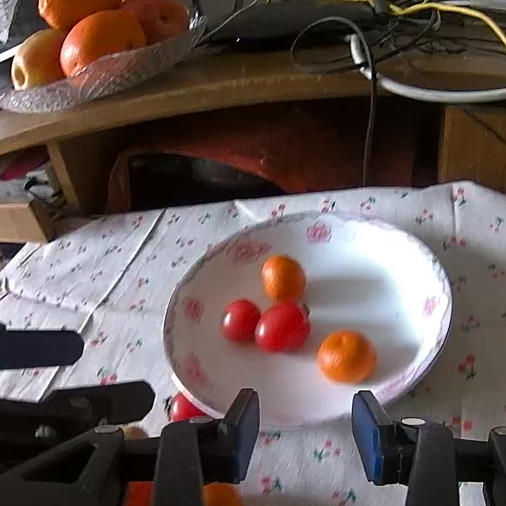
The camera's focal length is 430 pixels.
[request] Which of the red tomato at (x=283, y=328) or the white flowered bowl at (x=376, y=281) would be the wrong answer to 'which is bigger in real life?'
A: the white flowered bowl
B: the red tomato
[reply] B
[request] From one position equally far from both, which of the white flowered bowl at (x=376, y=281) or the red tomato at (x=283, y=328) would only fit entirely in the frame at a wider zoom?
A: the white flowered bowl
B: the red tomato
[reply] A
